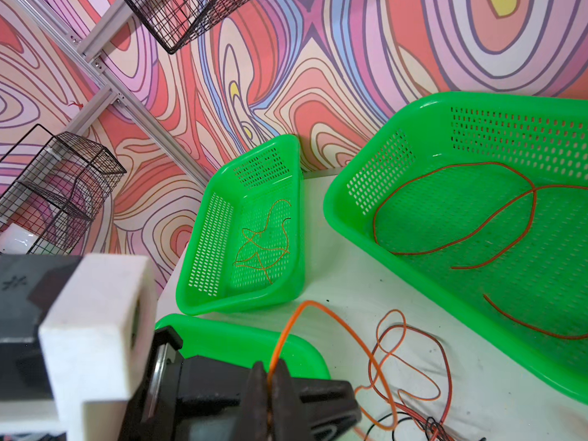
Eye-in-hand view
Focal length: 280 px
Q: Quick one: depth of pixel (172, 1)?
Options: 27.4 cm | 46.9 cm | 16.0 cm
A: 46.9 cm
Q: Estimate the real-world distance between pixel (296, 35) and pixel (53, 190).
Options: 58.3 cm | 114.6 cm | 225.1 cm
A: 58.3 cm
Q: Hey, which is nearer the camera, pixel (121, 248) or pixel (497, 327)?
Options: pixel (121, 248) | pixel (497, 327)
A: pixel (497, 327)
